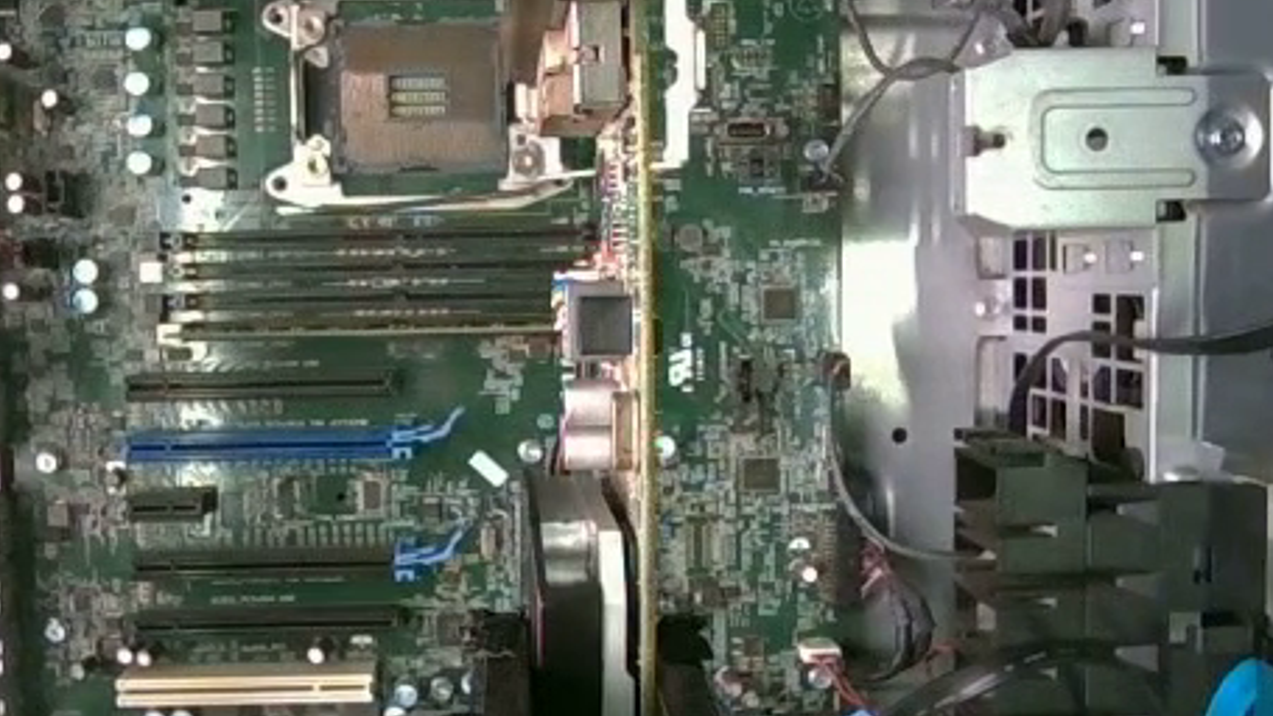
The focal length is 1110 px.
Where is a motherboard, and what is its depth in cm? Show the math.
Position in the image: (300, 348)
Edges: (1, 304), (835, 272)
Span in pixels = sqrt((835 - 1)^2 + (304 - 272)^2) = 835 px
Actual span ≈ 28.3 cm
Depth = focal length * actual span / span in pixels = 1110 * 28.3 / 835 = 37.6 cm
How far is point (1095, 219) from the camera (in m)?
0.30
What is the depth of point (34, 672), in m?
0.38
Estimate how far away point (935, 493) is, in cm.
39.3
